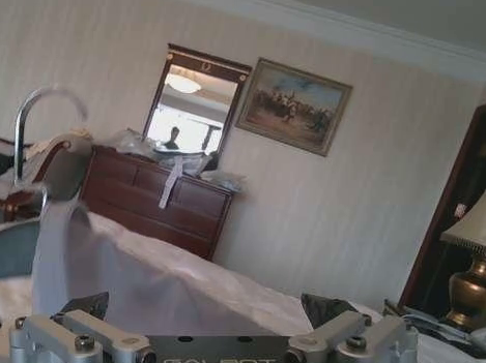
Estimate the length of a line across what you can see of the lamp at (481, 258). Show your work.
Actual span ≈ 60.2 cm
Edge pixels: (481, 197), (481, 313)
Apparent span = 313 - 197 = 116 px
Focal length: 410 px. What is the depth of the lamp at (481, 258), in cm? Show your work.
Depth = focal length * actual span / apparent span = 410 * 60.2 / 116 = 212.8 cm
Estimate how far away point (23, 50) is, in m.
3.804
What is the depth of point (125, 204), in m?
3.219
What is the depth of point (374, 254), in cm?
342.5
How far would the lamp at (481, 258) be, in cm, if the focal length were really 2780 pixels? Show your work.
Depth = focal length * actual span / apparent span = 2780 * 60.2 / 116 = 1442.7 cm
